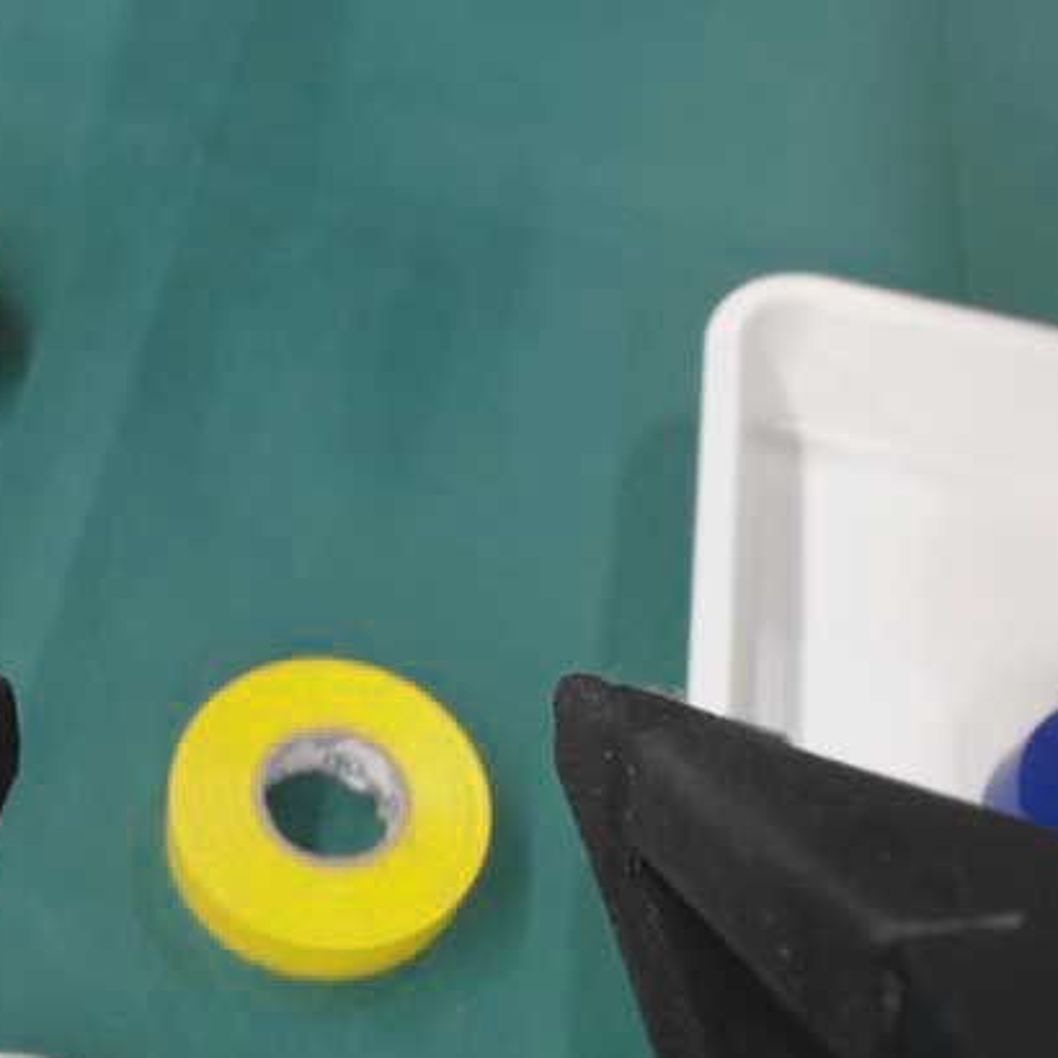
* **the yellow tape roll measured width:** 7.1 cm
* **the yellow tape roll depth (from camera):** 35.5 cm
